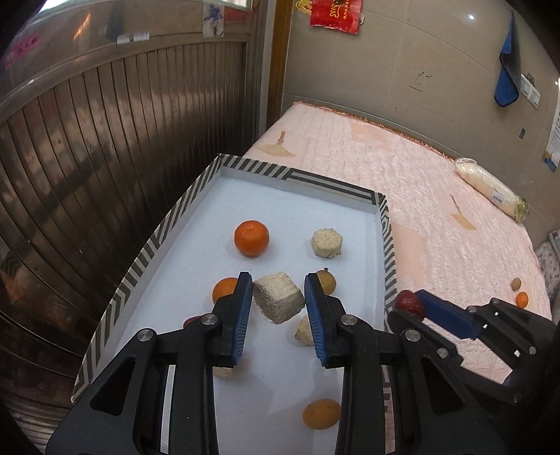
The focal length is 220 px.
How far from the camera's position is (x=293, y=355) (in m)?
0.152

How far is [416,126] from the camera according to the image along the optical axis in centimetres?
60.0

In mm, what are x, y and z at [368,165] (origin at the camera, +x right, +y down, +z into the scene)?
(169, -118, 362)

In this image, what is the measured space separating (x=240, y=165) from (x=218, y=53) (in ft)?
1.018

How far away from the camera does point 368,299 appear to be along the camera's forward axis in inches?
7.49

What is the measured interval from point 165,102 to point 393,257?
0.388 metres

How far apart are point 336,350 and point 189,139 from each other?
1.436 feet

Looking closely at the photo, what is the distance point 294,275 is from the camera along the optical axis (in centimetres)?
20.2

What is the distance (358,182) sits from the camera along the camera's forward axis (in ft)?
1.044

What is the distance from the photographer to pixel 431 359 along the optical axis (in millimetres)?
49

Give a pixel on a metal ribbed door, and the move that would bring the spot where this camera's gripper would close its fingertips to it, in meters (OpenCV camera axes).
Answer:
(105, 157), offset (-0.227, -0.129, 0.076)

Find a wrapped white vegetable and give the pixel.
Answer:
[492,188]

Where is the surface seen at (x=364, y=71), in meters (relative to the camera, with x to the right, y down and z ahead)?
(0.294, -0.527, 0.539)

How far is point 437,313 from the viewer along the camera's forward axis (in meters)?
0.107

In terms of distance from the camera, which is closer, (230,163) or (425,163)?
(230,163)

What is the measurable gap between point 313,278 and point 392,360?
6.0 cm

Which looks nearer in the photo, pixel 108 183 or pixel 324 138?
pixel 108 183

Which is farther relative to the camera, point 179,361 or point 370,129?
point 370,129

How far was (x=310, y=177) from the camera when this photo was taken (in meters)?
0.258
